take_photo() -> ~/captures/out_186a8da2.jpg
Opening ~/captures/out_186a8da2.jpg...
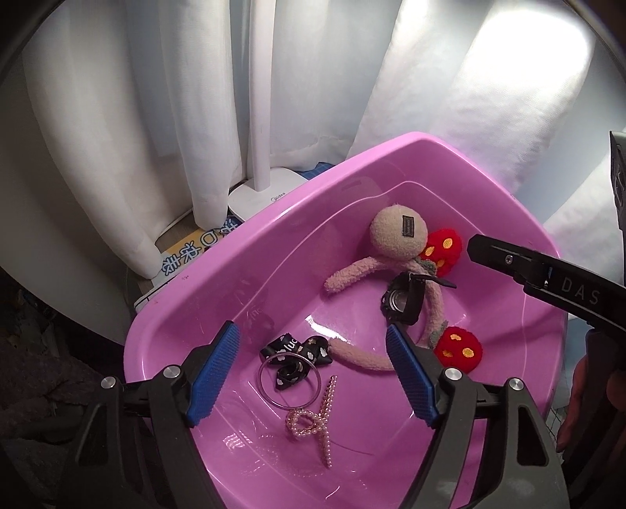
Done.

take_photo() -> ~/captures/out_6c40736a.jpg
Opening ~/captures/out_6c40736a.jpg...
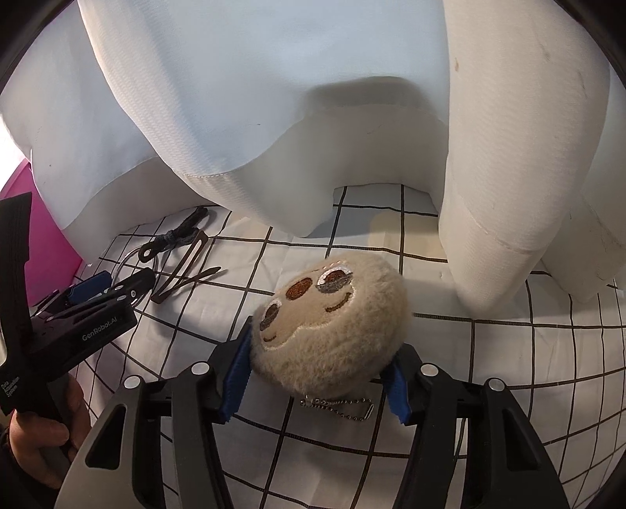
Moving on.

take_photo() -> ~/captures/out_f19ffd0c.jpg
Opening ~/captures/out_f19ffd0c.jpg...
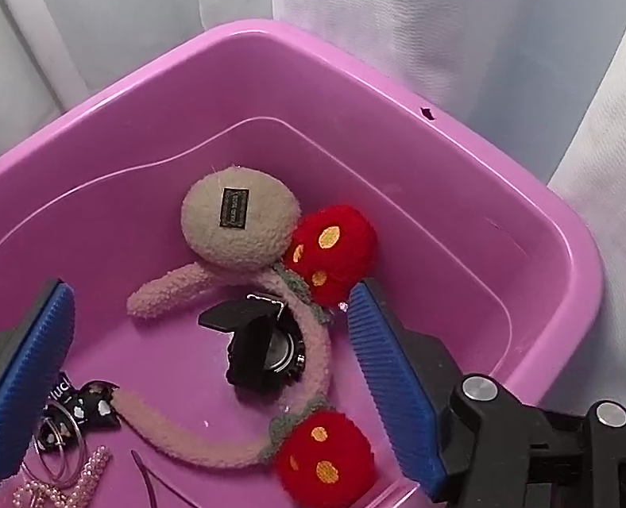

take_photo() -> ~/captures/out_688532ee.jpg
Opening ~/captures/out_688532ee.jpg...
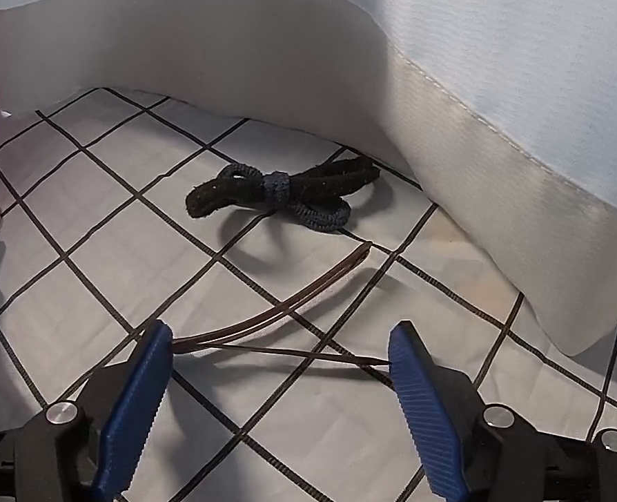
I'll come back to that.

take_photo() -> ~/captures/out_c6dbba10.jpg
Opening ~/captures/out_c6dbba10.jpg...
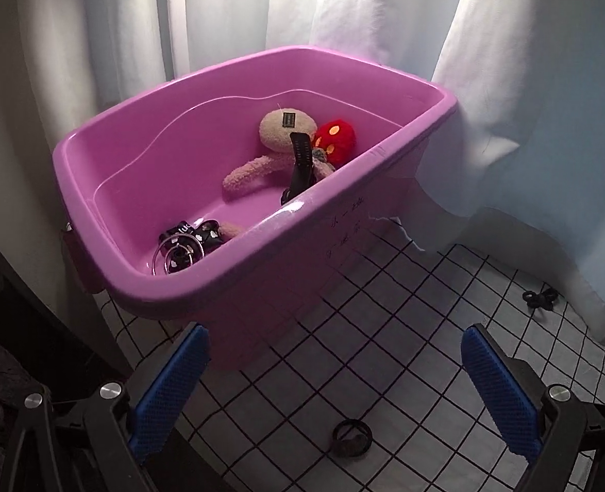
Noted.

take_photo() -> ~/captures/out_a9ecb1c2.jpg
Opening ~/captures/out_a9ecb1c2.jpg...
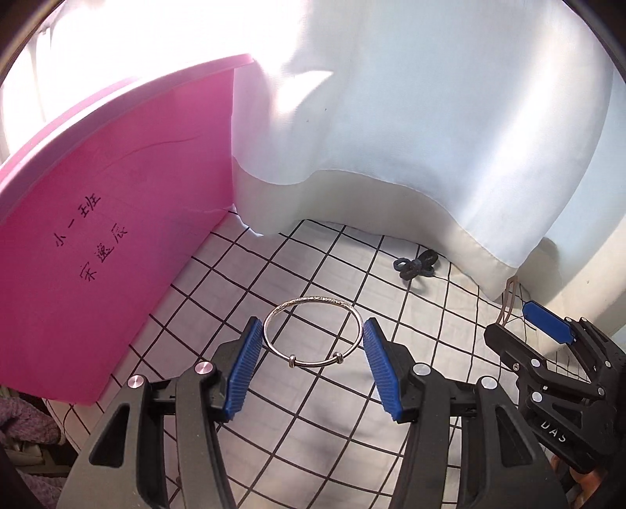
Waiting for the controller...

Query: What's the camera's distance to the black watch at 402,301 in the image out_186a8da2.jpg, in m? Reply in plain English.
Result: Somewhere near 0.286 meters.
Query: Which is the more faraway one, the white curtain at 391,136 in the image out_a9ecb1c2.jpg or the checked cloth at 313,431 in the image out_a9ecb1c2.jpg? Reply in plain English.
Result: That's the white curtain.
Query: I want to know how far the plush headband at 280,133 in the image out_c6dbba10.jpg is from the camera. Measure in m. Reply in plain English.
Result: Maybe 0.389 meters.
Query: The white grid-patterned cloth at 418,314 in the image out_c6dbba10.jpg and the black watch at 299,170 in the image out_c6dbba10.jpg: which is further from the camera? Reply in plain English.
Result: The farther one is the black watch.
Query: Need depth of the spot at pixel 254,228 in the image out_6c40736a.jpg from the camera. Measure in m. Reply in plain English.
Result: The camera is 0.180 meters from the spot at pixel 254,228 in the image out_6c40736a.jpg.
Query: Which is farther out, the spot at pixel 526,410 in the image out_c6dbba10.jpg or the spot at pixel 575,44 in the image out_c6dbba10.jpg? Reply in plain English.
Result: The spot at pixel 575,44 in the image out_c6dbba10.jpg, it's more distant.
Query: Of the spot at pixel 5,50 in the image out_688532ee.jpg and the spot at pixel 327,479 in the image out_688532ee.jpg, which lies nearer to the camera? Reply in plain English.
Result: Closer: the spot at pixel 327,479 in the image out_688532ee.jpg
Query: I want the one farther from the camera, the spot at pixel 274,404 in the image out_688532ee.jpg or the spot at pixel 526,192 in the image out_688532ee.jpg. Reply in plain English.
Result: That's the spot at pixel 274,404 in the image out_688532ee.jpg.
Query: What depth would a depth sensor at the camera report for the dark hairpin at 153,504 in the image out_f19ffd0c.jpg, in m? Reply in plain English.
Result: Its depth is about 0.297 meters.
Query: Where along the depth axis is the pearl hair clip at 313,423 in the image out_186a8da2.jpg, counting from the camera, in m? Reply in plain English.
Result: 0.213 meters from the camera.
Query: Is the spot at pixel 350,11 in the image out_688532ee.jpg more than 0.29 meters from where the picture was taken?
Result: No
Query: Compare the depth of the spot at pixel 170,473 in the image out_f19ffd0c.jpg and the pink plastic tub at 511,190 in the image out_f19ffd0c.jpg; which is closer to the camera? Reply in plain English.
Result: The pink plastic tub at 511,190 in the image out_f19ffd0c.jpg is closer.
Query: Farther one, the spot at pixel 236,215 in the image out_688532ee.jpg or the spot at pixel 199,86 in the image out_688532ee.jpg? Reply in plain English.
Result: The spot at pixel 199,86 in the image out_688532ee.jpg is further.
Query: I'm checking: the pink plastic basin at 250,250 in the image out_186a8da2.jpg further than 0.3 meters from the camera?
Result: No
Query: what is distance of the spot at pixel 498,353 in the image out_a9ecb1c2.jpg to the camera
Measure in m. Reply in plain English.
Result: The spot at pixel 498,353 in the image out_a9ecb1c2.jpg sits about 0.115 meters away.
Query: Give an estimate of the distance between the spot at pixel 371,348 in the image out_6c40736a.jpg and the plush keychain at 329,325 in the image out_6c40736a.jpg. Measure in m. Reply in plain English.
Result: They're about 0.016 meters apart.
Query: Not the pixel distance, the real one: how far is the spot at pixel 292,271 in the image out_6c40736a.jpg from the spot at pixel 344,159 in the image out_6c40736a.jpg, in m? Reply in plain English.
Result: 0.093 meters or so.
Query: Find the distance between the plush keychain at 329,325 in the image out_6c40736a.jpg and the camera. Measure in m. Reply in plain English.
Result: 0.081 meters or so.
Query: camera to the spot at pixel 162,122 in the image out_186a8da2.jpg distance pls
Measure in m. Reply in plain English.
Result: It's 0.214 meters away.
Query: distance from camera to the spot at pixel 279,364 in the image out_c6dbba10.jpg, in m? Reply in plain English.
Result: Somewhere near 0.291 meters.
